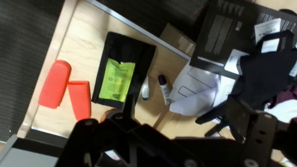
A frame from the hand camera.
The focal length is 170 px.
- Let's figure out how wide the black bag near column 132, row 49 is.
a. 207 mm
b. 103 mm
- b
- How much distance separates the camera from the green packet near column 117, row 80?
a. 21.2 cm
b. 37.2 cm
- b
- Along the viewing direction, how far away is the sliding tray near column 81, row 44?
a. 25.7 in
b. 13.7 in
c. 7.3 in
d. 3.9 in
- b
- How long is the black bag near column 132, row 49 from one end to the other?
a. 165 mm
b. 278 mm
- a
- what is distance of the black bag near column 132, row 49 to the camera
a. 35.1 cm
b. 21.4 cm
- a
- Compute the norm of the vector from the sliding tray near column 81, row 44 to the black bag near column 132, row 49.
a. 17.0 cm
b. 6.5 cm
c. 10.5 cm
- c
